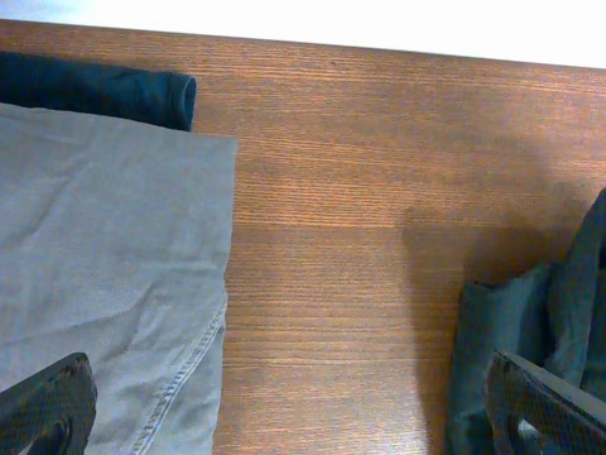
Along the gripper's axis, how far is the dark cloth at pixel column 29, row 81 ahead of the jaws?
Close to 222 mm.
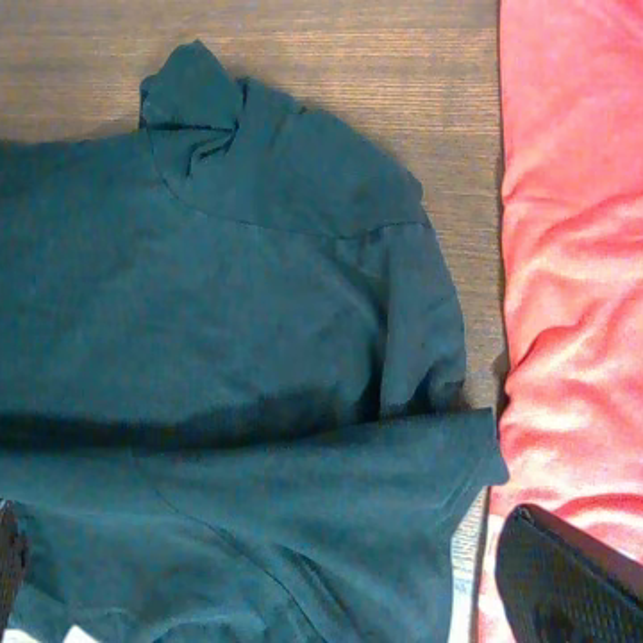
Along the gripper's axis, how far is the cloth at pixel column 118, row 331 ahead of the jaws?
Close to 262 mm.
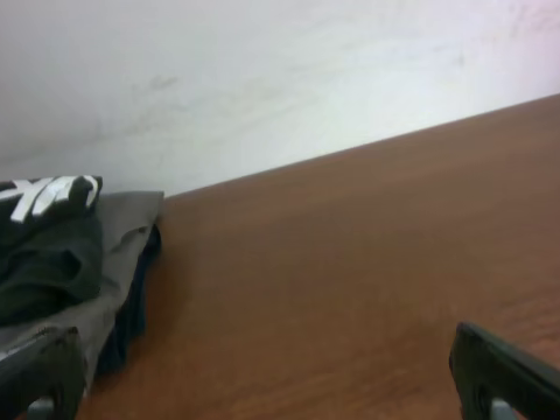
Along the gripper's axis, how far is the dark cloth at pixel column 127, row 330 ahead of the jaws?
Close to 189 mm.
